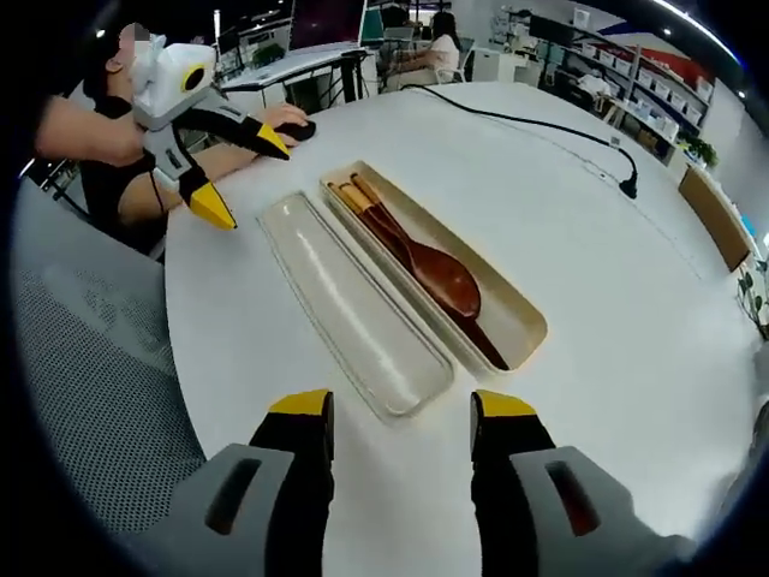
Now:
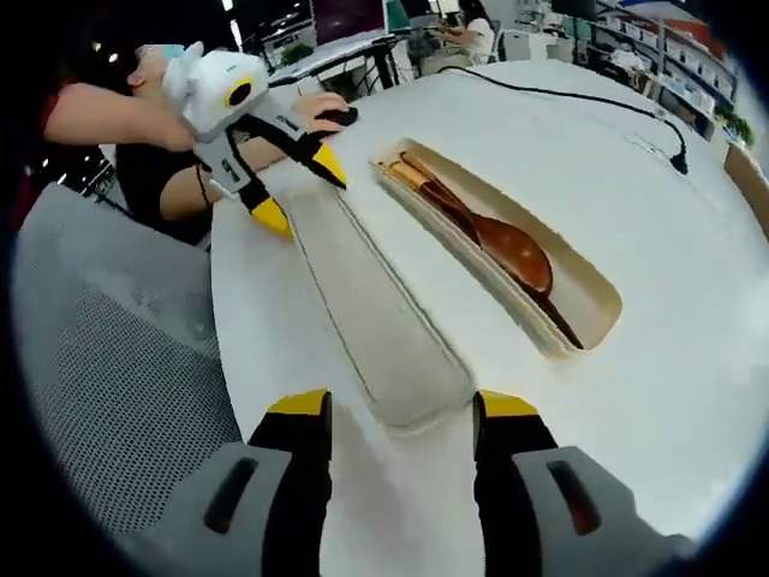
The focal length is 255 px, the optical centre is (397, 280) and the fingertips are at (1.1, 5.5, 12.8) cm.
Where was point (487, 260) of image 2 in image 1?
[418, 286]
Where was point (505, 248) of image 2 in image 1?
[437, 274]
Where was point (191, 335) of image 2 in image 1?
[144, 348]
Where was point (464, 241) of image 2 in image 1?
[397, 266]
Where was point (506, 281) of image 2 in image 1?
[433, 307]
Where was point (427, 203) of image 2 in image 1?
[367, 228]
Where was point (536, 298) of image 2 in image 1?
[462, 323]
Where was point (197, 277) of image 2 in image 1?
[151, 287]
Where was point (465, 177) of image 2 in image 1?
[409, 205]
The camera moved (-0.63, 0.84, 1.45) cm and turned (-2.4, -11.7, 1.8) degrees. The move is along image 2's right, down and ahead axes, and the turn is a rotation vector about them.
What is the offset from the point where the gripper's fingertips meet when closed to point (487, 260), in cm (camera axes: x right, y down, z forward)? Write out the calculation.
Same point in image 1: (418, 286)
Lens distortion: too large to triangulate
Estimated depth ≈ 14.5 cm
Right of the camera ≈ 5.3 cm
Down from the camera ≈ -1.2 cm
From the fingertips = (right, down, depth) − fingertips = (5.3, -1.2, 14.5) − (1.1, 5.5, 12.8) = (4.2, -6.7, 1.7) cm
If I closed now, would that point be between the fingertips? no
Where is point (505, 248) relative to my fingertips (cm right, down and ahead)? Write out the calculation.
Same point in image 1: (437, 274)
Lens distortion: too large to triangulate
Estimated depth ≈ 14.9 cm
Right of the camera ≈ 6.8 cm
Down from the camera ≈ -2.1 cm
From the fingertips = (right, down, depth) − fingertips = (6.8, -2.1, 14.9) − (1.1, 5.5, 12.8) = (5.7, -7.6, 2.1) cm
If I closed now, would that point be between the fingertips? no
